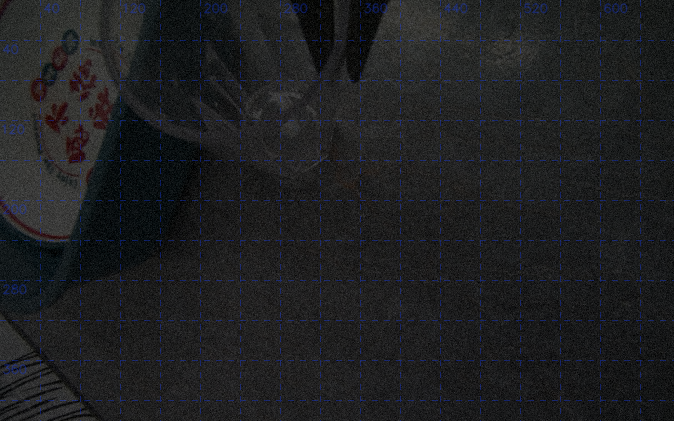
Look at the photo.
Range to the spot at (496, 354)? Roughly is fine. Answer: Roughly 14 cm.
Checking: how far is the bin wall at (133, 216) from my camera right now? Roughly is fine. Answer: Its depth is about 15 cm.
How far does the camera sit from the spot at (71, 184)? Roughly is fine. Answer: That's 19 cm.
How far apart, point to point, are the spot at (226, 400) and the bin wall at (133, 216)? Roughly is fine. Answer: Roughly 15 cm in a straight line.
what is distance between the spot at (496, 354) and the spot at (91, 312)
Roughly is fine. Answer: About 34 cm, straight-line.
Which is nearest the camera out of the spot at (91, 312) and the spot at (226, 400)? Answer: The spot at (226, 400) is the nearer one.
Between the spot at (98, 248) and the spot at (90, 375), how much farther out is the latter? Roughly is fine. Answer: Around 9 cm, I think.
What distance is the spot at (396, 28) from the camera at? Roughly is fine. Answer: 16 cm or so.
